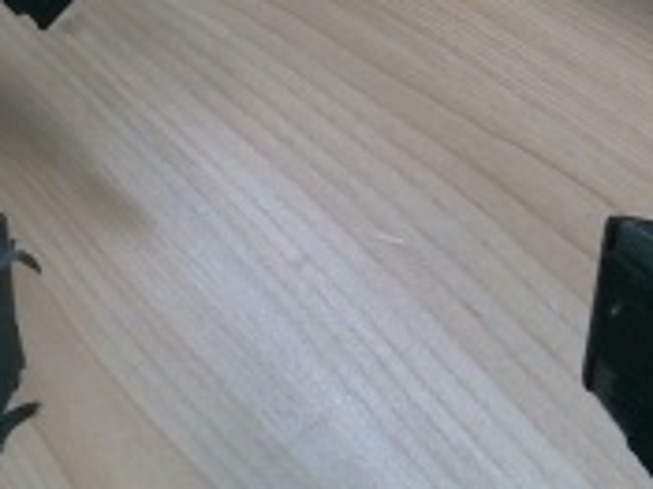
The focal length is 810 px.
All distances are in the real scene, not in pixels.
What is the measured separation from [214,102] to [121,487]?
0.356 ft

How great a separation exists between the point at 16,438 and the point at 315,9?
150 millimetres

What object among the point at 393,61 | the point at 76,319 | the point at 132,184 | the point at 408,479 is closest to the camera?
the point at 408,479

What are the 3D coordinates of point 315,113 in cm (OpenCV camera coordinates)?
(-0.4, -3.6, 22.3)

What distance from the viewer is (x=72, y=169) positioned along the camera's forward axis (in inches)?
8.39

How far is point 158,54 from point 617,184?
0.132 meters

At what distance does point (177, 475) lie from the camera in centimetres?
16.7

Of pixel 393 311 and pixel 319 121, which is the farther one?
pixel 319 121

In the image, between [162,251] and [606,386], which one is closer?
[606,386]

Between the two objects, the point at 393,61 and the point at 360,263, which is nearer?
the point at 360,263

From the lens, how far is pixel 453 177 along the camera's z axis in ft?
0.687

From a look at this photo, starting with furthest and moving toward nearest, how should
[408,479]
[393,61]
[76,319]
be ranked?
[393,61] > [76,319] > [408,479]

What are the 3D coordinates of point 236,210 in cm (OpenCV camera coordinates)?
(-2.3, -0.9, 20.5)

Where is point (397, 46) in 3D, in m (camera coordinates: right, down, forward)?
(0.020, -0.057, 0.236)

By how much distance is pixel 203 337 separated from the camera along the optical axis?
0.185 metres

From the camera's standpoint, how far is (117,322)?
0.615 ft

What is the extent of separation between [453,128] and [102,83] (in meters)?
0.101

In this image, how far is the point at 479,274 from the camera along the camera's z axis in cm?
19.3

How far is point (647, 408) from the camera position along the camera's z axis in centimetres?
9.2

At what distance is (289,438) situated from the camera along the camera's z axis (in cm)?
17.2

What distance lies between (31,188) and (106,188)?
21 millimetres

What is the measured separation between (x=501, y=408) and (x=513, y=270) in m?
0.034

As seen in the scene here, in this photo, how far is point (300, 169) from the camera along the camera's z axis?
0.212 metres
